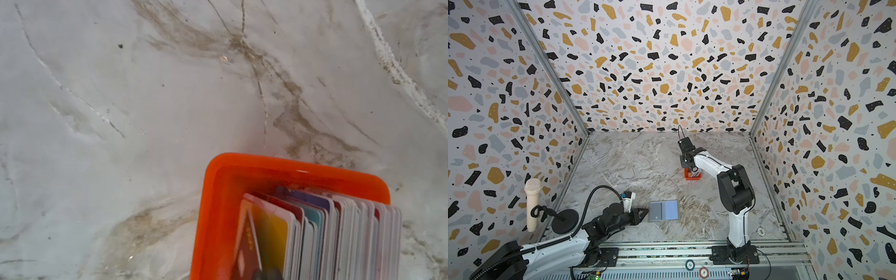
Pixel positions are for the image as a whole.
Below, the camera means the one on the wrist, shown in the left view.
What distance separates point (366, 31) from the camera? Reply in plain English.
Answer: 17.2 centimeters from the camera.
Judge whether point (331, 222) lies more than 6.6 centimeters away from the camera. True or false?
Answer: true
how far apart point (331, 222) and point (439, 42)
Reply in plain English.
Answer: Around 16.0 centimeters.
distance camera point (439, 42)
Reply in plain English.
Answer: I'd say 16.9 centimeters.
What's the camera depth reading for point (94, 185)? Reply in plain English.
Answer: I'd say 17.4 centimeters.
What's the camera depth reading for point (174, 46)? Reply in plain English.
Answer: It's 17.8 centimeters away.
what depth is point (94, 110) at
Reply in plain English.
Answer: Around 17.8 centimeters.
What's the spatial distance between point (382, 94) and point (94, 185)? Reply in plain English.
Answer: Looks like 19.3 centimeters.
